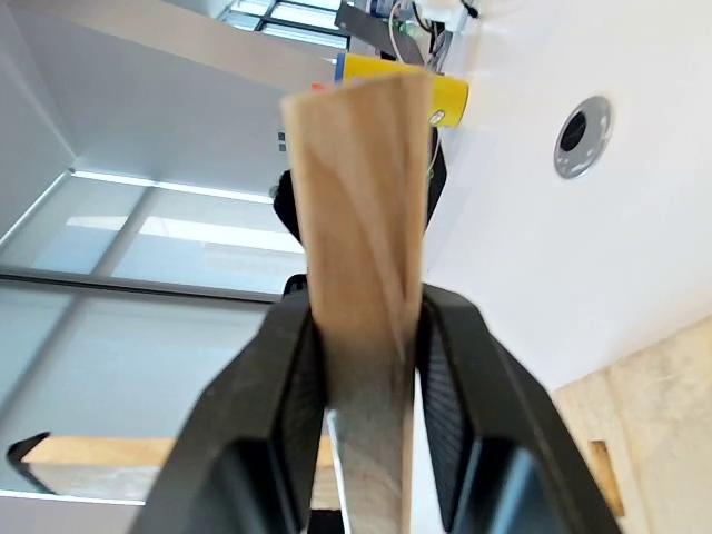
Taking depth into account, what's the distance between the surface at (502, 223) and the surface at (374, 240)?
=> 341 mm or so.
Distance between the surface at (359, 139) and the surface at (340, 160) please
=> Around 5 mm.
Please give distance of the surface at (466, 48) from the surface at (630, 149).
=> It comes to 437 mm.
Camera-to-surface at (374, 240) range?
=> The camera is 66 mm from the surface at (374, 240).
